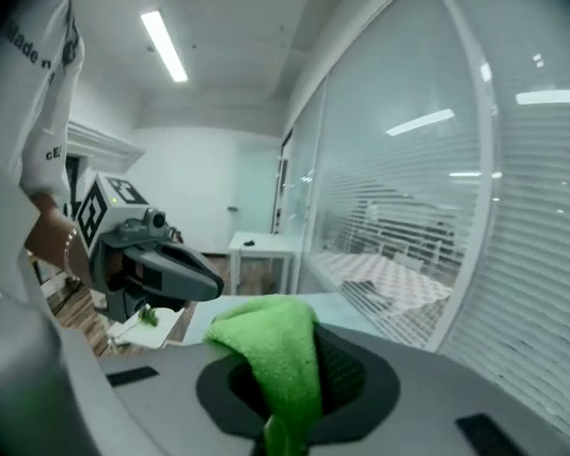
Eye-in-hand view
So which is further, pixel (349, 124) or pixel (310, 178)? Answer: pixel (310, 178)
Do you think pixel (178, 210) or pixel (288, 189) is closer to the camera? Answer: pixel (288, 189)
Find the depth of pixel (284, 283). Give it in meters. Leave out the unit. Answer: 1.56
